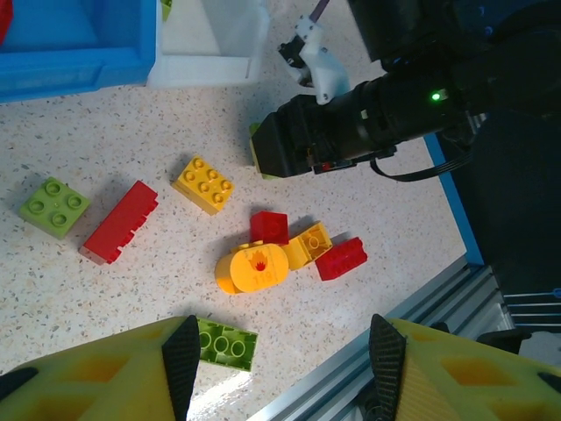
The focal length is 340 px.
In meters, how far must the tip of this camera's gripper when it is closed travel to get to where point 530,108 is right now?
0.20

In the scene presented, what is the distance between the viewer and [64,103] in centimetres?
27.7

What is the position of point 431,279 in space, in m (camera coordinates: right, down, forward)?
(0.229, 0.105, 0.514)

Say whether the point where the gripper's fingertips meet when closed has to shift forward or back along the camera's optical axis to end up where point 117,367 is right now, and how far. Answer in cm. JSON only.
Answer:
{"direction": "back", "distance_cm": 2.5}

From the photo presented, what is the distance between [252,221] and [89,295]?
15.5 centimetres

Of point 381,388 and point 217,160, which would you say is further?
point 217,160

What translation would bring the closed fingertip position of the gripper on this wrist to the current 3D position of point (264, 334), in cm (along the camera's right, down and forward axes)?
(-1.7, 8.6, 23.5)

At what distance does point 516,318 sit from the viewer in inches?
24.30

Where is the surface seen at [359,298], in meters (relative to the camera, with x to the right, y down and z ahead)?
(0.096, 0.108, 0.414)

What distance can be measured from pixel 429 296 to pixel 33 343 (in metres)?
0.48

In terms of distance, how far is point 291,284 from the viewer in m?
0.36

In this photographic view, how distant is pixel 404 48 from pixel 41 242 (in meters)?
0.29

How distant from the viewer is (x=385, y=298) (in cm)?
44.0

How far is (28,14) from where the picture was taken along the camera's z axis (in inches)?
10.79

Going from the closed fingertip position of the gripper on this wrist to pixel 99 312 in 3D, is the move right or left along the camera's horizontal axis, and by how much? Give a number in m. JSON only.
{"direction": "left", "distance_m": 0.137}

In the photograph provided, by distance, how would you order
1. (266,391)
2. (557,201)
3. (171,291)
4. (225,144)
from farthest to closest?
(557,201), (225,144), (266,391), (171,291)

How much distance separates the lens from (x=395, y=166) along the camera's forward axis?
533 millimetres

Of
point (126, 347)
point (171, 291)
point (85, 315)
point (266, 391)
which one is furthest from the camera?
point (266, 391)

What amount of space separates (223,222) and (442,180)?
453 millimetres

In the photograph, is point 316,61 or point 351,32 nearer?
point 316,61

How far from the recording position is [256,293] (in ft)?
1.10

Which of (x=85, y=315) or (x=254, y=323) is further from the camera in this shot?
(x=254, y=323)

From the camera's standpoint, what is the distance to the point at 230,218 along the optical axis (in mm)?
339

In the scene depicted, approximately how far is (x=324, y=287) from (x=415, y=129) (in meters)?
0.20

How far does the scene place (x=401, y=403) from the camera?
0.240ft

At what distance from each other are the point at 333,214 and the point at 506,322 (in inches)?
17.18

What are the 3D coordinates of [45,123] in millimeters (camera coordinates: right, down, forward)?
(-184, -68, 264)
